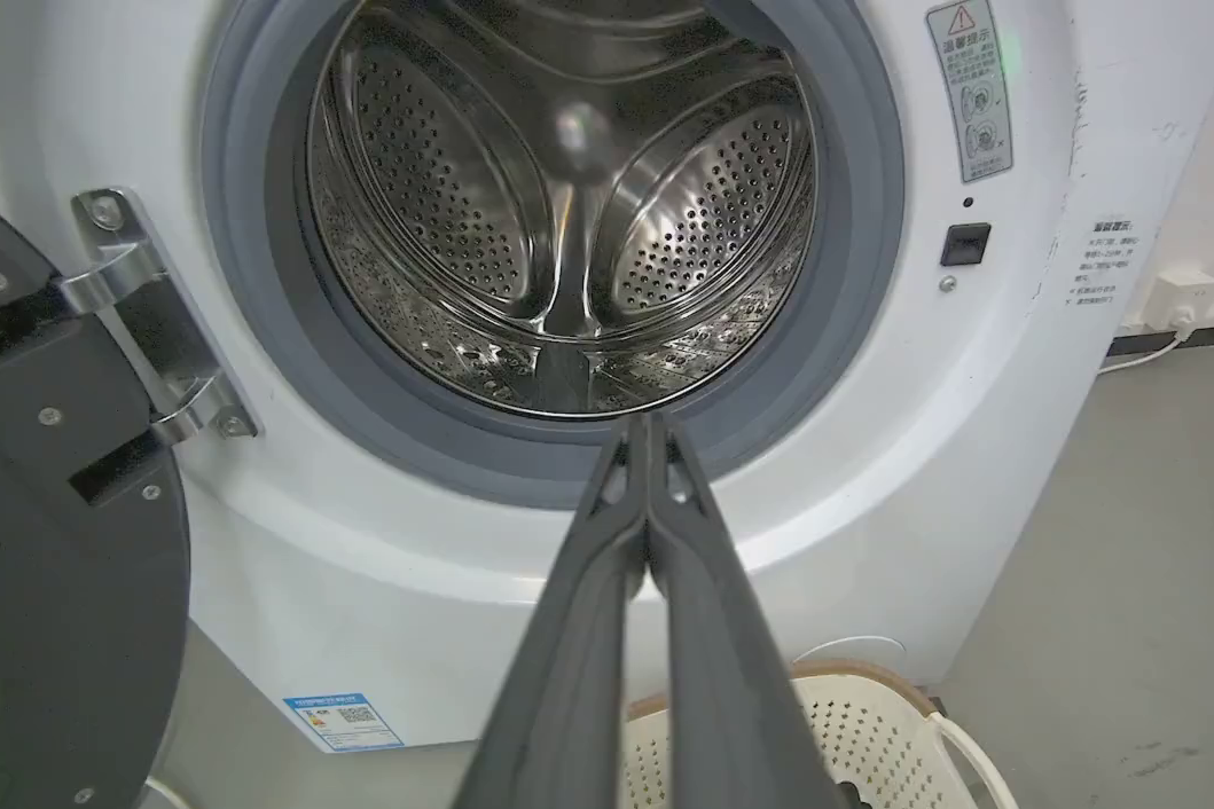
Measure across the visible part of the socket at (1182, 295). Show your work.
Physical span: about 10.5 cm
Endpoints: (1168, 329), (1193, 270)
Span in the image = sqrt((1193 - 1168)^2 + (329 - 270)^2) = 64 px
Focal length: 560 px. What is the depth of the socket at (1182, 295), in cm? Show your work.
Distance from the camera = focal length * physical span / span in the image = 560 * 10.5 / 64 = 91.9 cm
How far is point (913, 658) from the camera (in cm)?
50.6
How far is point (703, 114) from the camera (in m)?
0.601
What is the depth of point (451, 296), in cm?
66.2
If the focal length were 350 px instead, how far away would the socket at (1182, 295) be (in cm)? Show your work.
Distance from the camera = focal length * physical span / span in the image = 350 * 10.5 / 64 = 57.4 cm
